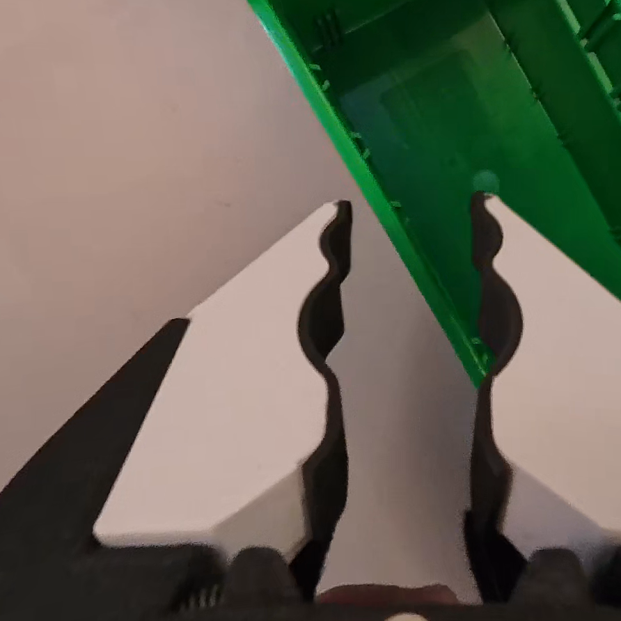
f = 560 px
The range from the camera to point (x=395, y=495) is 0.24 meters.
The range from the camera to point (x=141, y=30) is 0.25 meters.
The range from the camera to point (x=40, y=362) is 0.26 meters.
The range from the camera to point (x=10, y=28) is 0.25 meters.
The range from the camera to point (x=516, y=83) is 0.22 meters.
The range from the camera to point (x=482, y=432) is 0.07 meters.
